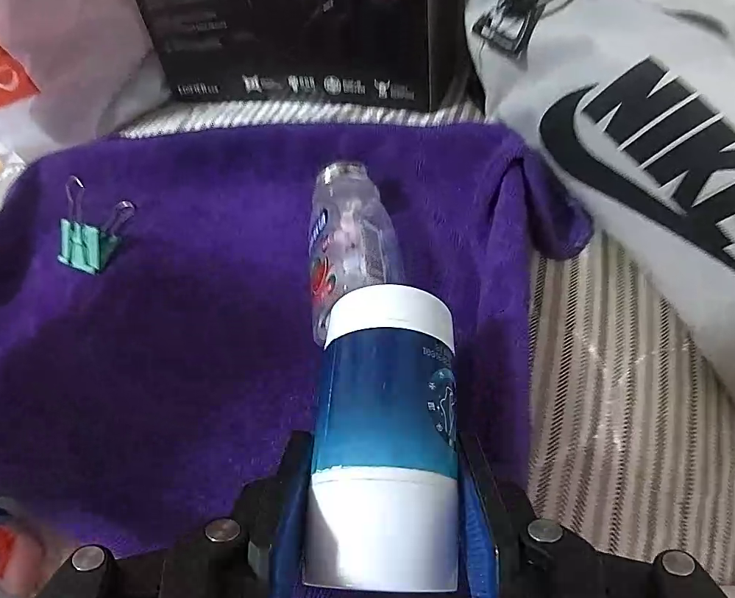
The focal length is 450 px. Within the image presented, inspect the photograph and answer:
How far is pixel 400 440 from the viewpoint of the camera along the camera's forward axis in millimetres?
91

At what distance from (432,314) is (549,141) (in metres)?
0.134

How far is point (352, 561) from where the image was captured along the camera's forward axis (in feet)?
0.263

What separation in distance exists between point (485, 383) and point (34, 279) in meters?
0.274

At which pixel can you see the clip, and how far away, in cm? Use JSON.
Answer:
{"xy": [84, 248], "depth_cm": 22.3}

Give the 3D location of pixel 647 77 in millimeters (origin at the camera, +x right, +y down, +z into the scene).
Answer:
(105, -87, 134)

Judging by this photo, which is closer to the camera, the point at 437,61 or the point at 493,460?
the point at 493,460

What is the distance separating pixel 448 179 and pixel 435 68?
9.4 centimetres

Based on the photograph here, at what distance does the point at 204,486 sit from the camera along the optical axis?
0.156 m

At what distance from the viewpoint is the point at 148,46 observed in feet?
0.942

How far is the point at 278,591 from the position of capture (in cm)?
6.5

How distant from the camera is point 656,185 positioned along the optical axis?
0.146m

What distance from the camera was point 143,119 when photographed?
326mm

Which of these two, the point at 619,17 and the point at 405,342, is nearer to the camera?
the point at 405,342

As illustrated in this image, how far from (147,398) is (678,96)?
0.248 metres

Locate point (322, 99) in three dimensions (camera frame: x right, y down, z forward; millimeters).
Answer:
(-32, -138, 292)

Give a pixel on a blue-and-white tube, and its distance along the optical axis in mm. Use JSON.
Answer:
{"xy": [389, 410], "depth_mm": 94}

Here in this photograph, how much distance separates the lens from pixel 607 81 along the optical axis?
151mm

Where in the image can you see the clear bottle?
(352, 241)

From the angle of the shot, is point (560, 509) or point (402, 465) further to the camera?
point (560, 509)
